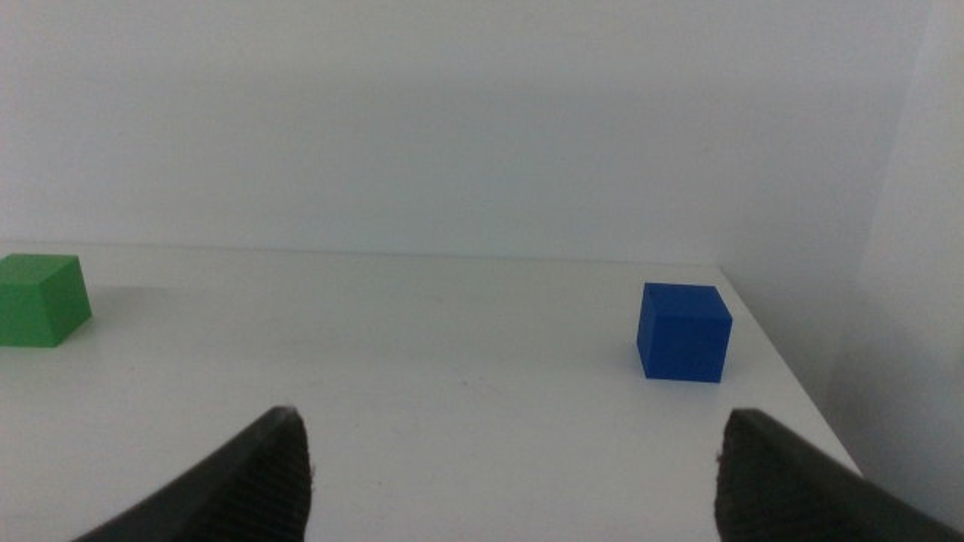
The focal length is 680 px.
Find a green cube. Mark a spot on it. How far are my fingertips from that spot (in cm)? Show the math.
Where the fingertips would meet: at (513, 458), depth ≈ 11.9 cm
Green cube: at (45, 306), depth ≈ 48.8 cm
Ahead = object depth - fingertip depth = 48.8 - 11.9 = 36.9 cm
Right of the fingertips ≈ -31.2 cm
Down from the fingertips ≈ -0.9 cm
Straight-line distance = √(ahead² + right² + down²) = √(36.9² + (-31.2)² + (-0.9)²) = 48.3 cm
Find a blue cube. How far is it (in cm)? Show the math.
Pixel: (684, 315)
Opposite edges: (681, 380), (687, 285)
Size in pixels = √((687 - 681)² + (380 - 285)²) = 95 px
True size ≈ 7.1 cm
Distance from the camera = focal length · true size / size in pixels = 680 · 7.1 / 95 = 50.8 cm
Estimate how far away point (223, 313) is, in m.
0.552
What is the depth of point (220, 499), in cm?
8.5
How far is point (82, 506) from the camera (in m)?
0.351
